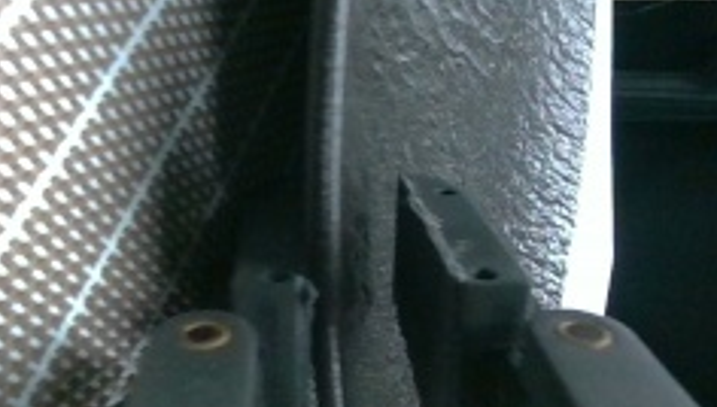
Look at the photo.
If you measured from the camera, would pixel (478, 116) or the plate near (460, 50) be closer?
Pretty sure it's the plate near (460, 50).
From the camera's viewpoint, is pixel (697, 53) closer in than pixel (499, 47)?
No.
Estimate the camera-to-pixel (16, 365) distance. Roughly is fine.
Pixel (16, 365) sits about 3 in away.
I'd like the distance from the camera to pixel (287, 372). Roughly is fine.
Maybe 3 in.
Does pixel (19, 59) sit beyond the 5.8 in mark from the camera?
No.
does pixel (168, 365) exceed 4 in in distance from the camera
No.
